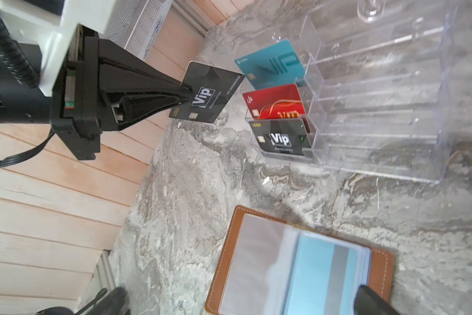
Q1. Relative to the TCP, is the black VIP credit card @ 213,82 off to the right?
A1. nope

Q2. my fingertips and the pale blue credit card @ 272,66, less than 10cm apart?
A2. nope

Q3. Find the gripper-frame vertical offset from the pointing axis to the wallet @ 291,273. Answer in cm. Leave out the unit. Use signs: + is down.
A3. 10.1

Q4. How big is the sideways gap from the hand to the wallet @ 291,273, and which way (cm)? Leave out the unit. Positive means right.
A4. 5.2

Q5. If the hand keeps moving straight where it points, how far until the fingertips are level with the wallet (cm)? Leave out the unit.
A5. 9.5

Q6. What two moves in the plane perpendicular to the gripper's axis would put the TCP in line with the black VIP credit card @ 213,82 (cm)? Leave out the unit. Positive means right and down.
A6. -2.3, -5.6

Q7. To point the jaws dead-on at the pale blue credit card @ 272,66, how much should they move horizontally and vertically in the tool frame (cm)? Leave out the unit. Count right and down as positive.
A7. 3.9, -6.6

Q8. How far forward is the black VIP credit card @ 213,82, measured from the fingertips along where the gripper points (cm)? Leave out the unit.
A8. 16.7

